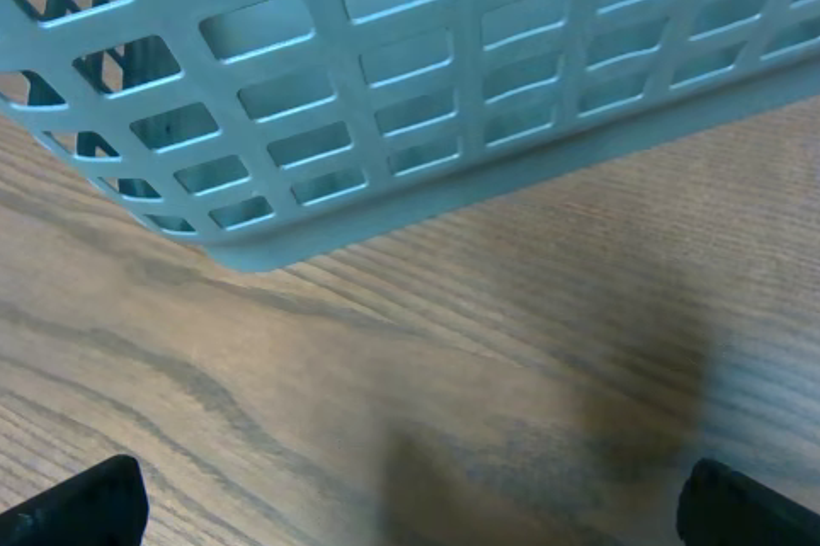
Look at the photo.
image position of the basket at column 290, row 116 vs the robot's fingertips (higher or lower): higher
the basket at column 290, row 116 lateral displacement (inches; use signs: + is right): -1.3
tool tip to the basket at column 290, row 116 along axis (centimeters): 9.8
